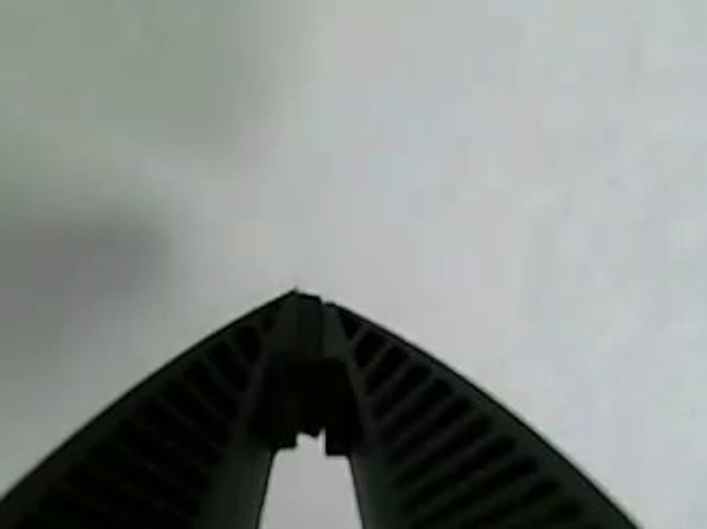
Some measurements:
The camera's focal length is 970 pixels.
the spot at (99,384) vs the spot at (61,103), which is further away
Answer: The spot at (99,384).
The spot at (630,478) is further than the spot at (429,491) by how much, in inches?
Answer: Roughly 3.0 inches.
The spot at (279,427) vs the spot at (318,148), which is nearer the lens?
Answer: The spot at (279,427).
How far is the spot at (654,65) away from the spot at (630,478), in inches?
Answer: Roughly 3.0 inches.
